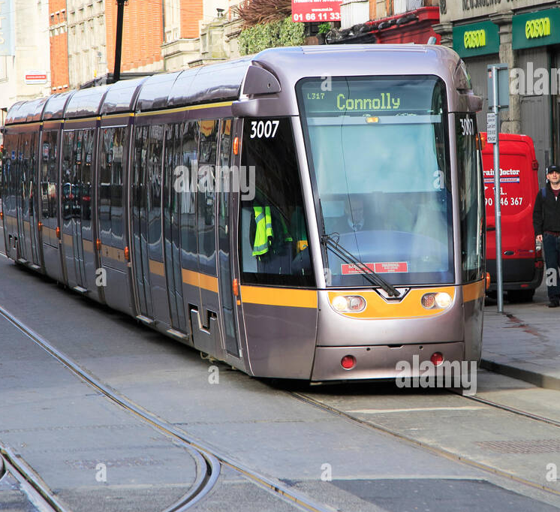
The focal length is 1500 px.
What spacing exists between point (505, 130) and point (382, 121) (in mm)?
16294

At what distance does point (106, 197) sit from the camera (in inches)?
752

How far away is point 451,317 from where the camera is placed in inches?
491

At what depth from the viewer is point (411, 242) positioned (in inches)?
491

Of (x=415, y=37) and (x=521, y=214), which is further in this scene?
(x=415, y=37)

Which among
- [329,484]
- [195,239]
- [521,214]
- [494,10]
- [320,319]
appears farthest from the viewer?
[494,10]

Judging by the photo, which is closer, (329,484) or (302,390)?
(329,484)

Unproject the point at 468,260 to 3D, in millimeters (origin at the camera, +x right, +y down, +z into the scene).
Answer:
(1584, 40, 12657)

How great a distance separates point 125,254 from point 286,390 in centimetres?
533

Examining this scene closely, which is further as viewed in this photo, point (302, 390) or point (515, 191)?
point (515, 191)

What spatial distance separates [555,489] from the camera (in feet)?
28.5

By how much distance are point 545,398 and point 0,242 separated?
26200 mm

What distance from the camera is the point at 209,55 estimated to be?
153 feet

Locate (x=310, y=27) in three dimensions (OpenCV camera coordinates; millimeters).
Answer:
(706, -5299, 34619)

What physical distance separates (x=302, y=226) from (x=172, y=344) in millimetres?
4691

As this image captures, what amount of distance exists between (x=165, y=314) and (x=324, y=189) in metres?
4.06

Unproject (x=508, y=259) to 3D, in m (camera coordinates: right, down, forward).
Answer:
(3.10, 0.04, 20.46)

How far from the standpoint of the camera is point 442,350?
12.5m

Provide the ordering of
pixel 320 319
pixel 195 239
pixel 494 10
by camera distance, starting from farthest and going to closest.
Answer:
pixel 494 10
pixel 195 239
pixel 320 319

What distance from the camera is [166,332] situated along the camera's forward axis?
53.0ft

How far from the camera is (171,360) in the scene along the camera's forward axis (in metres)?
15.2

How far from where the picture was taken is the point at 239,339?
13.1 meters

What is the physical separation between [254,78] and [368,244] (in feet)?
6.15
